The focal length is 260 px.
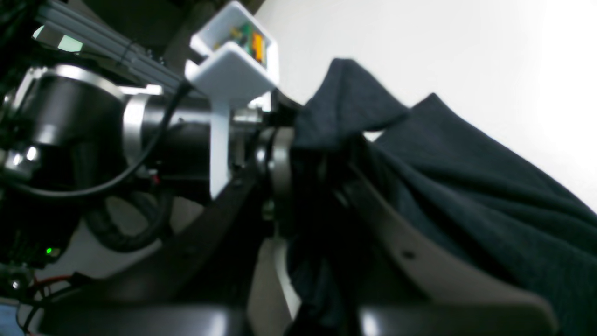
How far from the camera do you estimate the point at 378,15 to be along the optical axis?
10.92 inches

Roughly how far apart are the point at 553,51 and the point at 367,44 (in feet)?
0.503

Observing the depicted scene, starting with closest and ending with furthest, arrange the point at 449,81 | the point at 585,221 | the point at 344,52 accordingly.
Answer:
the point at 585,221
the point at 449,81
the point at 344,52

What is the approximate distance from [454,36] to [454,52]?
17mm

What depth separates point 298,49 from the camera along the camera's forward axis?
351 mm

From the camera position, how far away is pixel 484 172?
16.9cm

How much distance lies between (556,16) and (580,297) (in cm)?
18.1

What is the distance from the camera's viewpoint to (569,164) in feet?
0.483

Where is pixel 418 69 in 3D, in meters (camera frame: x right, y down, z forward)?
(0.107, -0.089, 0.228)

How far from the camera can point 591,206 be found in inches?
5.38

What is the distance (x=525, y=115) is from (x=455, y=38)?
9.0 centimetres

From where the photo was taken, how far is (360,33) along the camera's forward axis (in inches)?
11.27

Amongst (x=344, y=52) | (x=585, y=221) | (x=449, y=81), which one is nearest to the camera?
(x=585, y=221)

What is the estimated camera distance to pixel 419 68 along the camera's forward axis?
0.745 ft

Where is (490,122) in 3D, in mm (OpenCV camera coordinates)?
(136, -32, 180)

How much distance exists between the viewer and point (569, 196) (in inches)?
5.64

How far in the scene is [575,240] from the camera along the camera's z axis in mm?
138

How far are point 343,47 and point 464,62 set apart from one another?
13.6 cm

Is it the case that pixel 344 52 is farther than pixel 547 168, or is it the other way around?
pixel 344 52

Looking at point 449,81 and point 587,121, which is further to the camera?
point 449,81

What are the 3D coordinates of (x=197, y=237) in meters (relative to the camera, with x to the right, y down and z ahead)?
(-0.025, 0.017, 0.064)

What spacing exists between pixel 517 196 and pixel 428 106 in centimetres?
9.1
